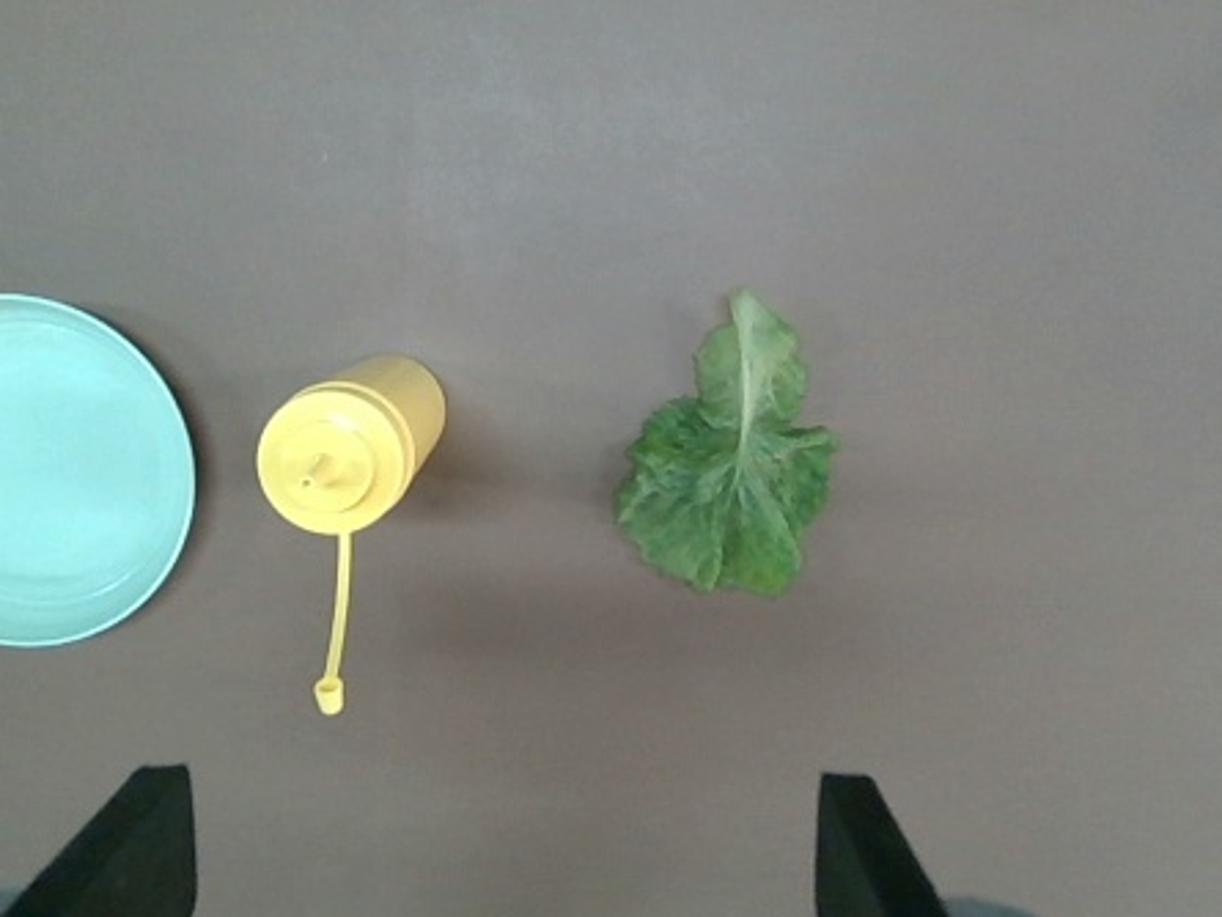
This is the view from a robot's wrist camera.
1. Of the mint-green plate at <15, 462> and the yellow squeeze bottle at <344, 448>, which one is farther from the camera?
the mint-green plate
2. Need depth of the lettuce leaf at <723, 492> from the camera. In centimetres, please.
roughly 59.2 centimetres
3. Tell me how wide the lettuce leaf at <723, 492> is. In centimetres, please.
roughly 10.6 centimetres
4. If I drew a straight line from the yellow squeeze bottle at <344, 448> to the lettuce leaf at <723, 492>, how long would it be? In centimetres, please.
roughly 23.8 centimetres
